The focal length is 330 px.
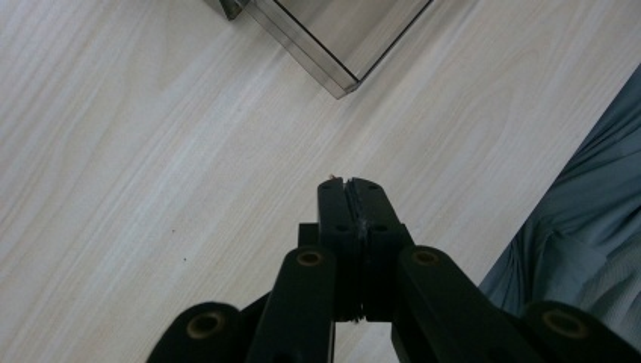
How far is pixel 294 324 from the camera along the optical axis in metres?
0.054

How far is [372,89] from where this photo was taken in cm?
20.9

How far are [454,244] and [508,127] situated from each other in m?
0.085

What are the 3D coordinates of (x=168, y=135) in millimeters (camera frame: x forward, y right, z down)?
(202, -94, -29)

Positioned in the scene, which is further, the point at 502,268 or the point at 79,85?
the point at 502,268

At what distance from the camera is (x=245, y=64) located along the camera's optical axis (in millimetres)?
203

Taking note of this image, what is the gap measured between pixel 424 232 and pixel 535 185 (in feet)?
0.270

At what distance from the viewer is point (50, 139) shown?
198 mm

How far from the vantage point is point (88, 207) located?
0.657 feet

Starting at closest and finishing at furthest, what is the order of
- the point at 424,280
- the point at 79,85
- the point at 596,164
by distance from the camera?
1. the point at 424,280
2. the point at 79,85
3. the point at 596,164

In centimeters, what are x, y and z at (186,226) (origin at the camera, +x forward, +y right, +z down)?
(20.4, -8.3, 2.8)

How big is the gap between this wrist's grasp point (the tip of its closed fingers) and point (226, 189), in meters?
0.114

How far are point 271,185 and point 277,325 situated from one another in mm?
156

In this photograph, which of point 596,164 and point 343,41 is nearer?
point 343,41

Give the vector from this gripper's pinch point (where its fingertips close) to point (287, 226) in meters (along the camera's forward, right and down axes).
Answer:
(0.094, -0.030, 0.021)

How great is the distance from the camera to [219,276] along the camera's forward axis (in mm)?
206

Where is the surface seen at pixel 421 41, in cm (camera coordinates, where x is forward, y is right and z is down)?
(21.0, 6.4, -9.0)

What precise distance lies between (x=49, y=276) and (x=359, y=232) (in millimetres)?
216

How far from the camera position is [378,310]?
81mm

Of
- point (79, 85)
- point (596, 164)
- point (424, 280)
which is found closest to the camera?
point (424, 280)

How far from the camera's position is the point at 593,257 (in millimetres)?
239

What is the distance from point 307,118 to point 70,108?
0.474 ft

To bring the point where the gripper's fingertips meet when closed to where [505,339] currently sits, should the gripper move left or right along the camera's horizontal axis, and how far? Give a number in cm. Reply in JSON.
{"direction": "right", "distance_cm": 1.8}

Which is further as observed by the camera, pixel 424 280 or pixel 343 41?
pixel 343 41

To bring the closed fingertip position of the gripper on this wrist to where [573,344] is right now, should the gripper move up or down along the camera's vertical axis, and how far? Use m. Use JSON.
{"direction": "down", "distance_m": 0.018}

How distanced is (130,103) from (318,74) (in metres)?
0.116

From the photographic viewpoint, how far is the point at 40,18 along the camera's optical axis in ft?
0.640
